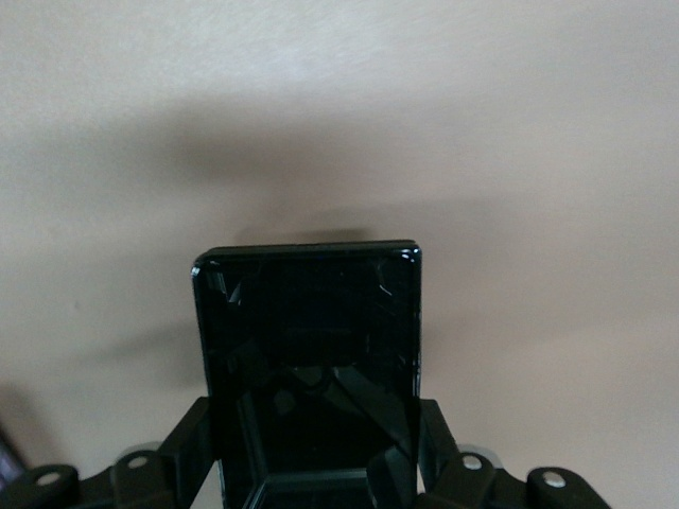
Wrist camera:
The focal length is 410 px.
the black phone at <308, 361> distance from viewpoint: 13.6 cm
the point at <299, 134> distance from viewpoint: 14.5 cm
the point at <455, 351> distance from viewpoint: 19.2 cm
the point at <545, 372> distance from viewpoint: 20.5 cm
the point at <88, 51> distance from viewpoint: 12.6 cm
the point at <462, 56> distance from viewpoint: 14.3 cm
the point at <273, 331> distance to camera: 13.3 cm
